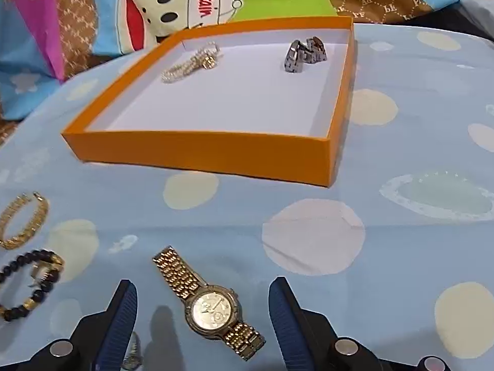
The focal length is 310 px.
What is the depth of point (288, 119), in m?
0.204
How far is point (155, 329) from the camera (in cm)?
13.7
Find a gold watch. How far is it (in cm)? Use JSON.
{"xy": [210, 307], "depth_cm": 12.9}
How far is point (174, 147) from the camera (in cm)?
18.8
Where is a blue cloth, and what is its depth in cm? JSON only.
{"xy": [444, 245], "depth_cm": 11.2}
